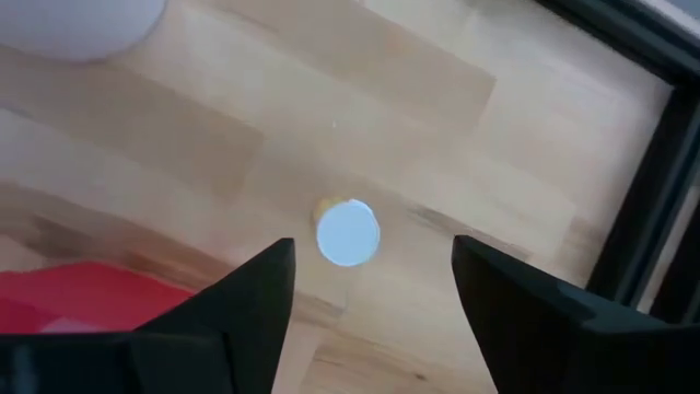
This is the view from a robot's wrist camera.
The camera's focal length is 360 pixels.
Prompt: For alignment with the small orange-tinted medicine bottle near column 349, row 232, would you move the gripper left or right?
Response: left

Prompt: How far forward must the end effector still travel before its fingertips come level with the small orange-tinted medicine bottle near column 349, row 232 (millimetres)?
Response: 34

